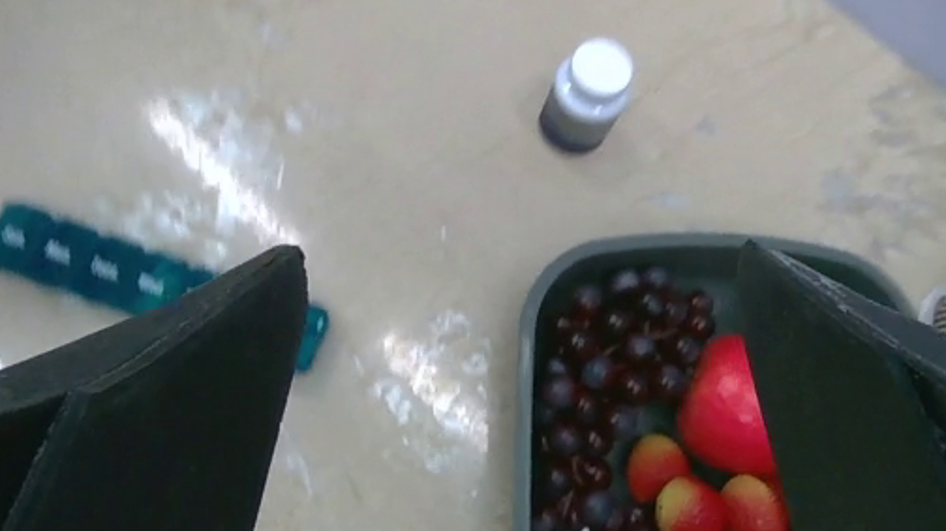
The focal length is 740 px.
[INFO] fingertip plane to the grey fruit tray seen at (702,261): 172 mm
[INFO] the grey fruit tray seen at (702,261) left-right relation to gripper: right
